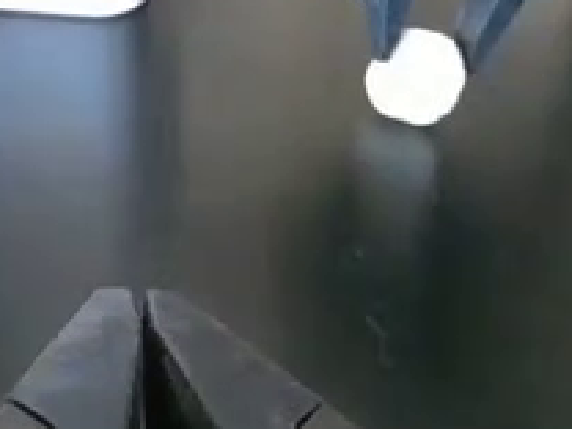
The distance separating the surface at <50, 378> and the surface at <138, 284> is roughly 0.216m.
In the real scene, the surface at <141, 347> and the surface at <6, 15> are separated by 0.356m, point to point.
Weighing the surface at <397, 67> against the surface at <141, 347> for camera distance, the nearer is the surface at <141, 347>.
